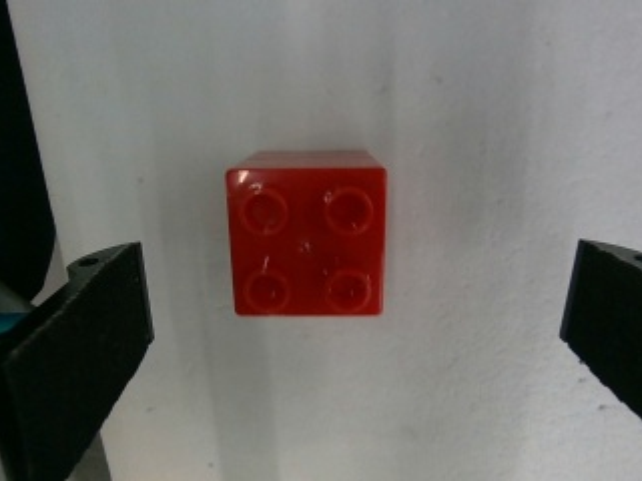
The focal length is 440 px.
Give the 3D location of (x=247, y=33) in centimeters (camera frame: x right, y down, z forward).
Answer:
(-1.9, -5.4, 11.2)

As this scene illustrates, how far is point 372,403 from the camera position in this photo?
14.4 cm

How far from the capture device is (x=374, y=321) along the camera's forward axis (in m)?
0.136

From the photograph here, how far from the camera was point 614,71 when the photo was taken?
0.118 meters

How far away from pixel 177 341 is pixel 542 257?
11.5 centimetres

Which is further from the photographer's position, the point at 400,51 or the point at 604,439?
the point at 604,439

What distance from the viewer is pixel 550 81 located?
0.118m

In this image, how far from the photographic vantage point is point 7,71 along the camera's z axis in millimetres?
245

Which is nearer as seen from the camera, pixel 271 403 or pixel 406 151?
pixel 406 151

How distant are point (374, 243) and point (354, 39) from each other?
6.0 centimetres

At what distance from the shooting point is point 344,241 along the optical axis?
8.6cm

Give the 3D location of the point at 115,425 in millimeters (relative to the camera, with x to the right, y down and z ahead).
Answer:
(-69, 62, 143)

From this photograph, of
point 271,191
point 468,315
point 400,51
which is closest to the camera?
point 271,191

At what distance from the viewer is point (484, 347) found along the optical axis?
0.140 m

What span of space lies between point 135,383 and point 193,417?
22 mm

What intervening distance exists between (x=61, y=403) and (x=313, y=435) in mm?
99

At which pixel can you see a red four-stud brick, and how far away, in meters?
(305, 235), 0.086 meters

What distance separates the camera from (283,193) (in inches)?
3.30
